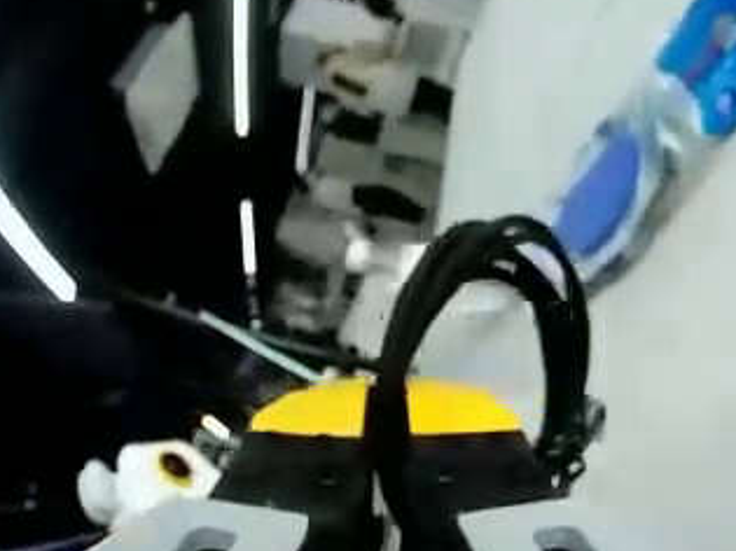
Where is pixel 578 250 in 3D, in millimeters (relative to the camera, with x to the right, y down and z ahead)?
(158, -13, 350)

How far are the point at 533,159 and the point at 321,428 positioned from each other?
50.3cm

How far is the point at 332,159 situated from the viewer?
4763 mm

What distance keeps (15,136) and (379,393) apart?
310.5 centimetres

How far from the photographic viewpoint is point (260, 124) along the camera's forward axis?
4921mm

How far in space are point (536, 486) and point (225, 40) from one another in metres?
4.740

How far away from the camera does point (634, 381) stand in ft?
0.876

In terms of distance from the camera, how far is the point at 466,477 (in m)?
0.077

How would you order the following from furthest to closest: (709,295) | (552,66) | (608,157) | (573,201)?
(552,66), (573,201), (608,157), (709,295)

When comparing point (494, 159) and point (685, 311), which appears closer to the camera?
point (685, 311)

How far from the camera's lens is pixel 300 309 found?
5.093 meters

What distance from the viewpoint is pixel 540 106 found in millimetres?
534

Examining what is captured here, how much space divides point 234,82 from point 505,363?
4.604 meters

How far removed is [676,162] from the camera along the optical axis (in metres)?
0.238

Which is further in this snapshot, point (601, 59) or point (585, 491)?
point (601, 59)

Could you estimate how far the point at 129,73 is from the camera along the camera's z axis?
2815 mm

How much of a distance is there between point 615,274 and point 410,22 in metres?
2.805

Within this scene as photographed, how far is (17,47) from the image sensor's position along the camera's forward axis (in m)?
2.003

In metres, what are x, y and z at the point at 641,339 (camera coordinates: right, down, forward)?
(0.165, 0.048, 0.271)

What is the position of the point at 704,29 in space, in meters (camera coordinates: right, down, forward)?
(0.191, -0.125, 0.204)

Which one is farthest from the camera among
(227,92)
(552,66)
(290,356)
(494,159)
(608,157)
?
(227,92)

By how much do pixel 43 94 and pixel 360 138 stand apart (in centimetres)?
286.7

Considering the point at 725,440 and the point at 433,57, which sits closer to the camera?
the point at 725,440
